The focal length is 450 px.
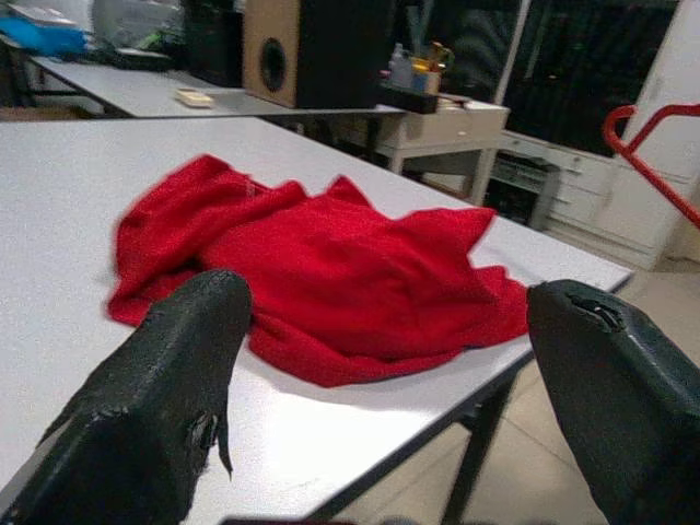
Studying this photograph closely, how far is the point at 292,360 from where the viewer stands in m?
0.25

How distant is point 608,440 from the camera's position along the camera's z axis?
71 millimetres

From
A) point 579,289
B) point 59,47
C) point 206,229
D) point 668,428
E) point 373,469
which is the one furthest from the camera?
point 59,47

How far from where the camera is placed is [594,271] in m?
0.45

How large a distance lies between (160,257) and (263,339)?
0.318 ft

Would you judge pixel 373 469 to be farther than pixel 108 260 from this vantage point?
No

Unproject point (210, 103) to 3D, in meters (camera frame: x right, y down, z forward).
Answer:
(-0.280, -0.324, 0.899)

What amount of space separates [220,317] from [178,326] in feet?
0.04

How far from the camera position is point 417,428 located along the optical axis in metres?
0.23

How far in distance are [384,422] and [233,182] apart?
0.723ft

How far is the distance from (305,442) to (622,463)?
17.6 cm

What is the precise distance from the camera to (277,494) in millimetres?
197

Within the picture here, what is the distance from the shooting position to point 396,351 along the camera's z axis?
10.21 inches

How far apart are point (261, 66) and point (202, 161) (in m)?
0.76

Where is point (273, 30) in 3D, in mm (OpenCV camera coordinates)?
(-164, -511, 970)

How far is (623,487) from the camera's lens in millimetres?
68

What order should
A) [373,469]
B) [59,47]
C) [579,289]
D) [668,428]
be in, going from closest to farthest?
[668,428]
[579,289]
[373,469]
[59,47]

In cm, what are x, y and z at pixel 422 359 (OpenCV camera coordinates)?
(4.4, 5.7, 26.8)

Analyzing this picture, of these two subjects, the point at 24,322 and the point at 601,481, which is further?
the point at 24,322

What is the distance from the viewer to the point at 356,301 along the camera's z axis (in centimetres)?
25.2

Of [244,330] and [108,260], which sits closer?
[244,330]

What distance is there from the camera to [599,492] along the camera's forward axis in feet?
0.24

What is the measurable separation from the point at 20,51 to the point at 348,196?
1.34 m
